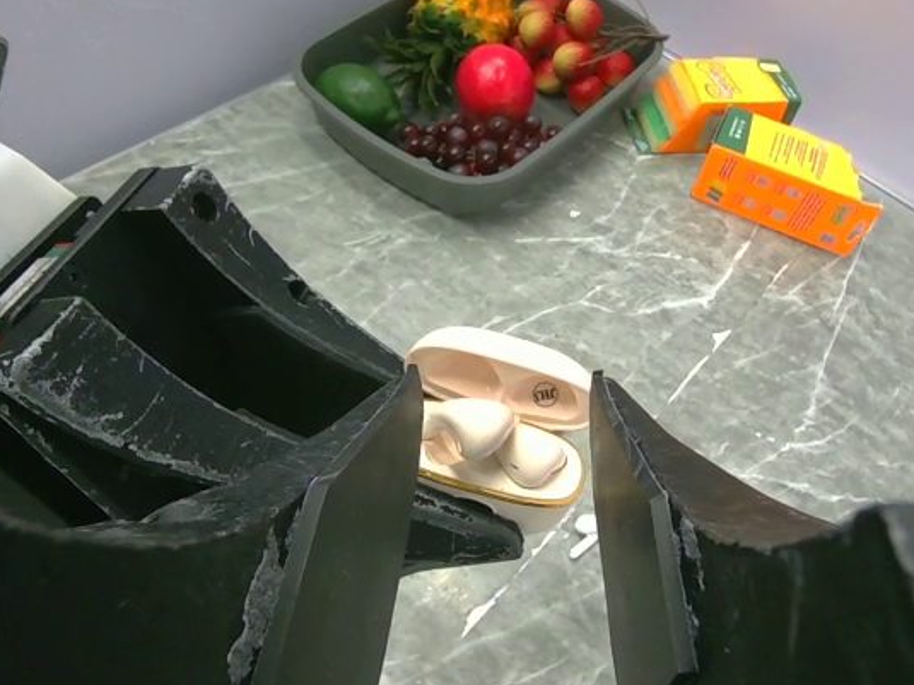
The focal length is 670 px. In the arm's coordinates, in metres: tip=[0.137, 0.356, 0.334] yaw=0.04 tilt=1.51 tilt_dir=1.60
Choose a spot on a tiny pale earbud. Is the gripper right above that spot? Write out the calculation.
Tiny pale earbud: pixel (463, 427)
Spot straight below the gripper: (496, 433)
Error right in the picture ~ -0.008 m
Error up in the picture ~ 0.000 m
Picture right, in the arm's axes = (cos(yaw), sin(yaw)) = (cos(0.04), sin(0.04)) = (0.999, 0.040)
Picture up, in the arm's axes = (-sin(yaw), cos(yaw)) = (-0.040, 0.999)
Move = error right * picture right + error up * picture up = -0.008 * (0.999, 0.040) + 0.000 * (-0.040, 0.999) = (-0.008, 0.000) m
Goal = tip + move = (0.137, 0.356) + (-0.008, 0.000) = (0.129, 0.356) m
Length of the move = sqrt((-0.008)**2 + 0.000**2) = 0.008 m
Lined up (within 0.02 m)? 0.008 < 0.02, so yes
